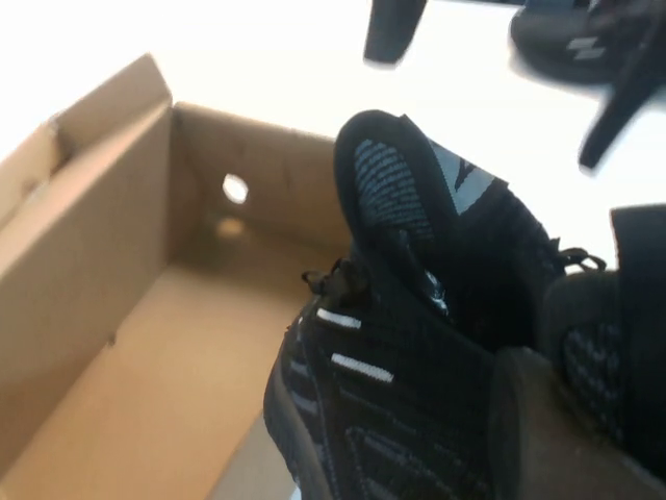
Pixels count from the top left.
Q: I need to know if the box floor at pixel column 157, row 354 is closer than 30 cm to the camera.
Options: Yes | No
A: No
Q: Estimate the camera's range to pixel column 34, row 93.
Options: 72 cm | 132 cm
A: 72 cm
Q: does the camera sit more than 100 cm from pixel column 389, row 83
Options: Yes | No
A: No
